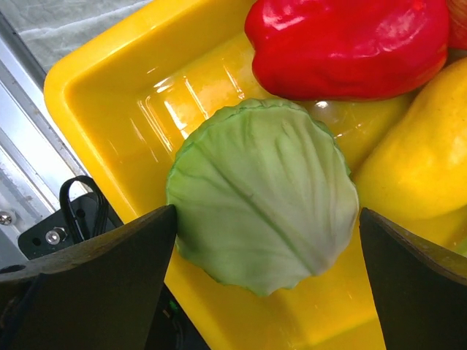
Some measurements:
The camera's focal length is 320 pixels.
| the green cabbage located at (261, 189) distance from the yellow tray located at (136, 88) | 10.8 cm |
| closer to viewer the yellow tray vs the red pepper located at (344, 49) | the red pepper |
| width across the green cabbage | 8.2 cm |
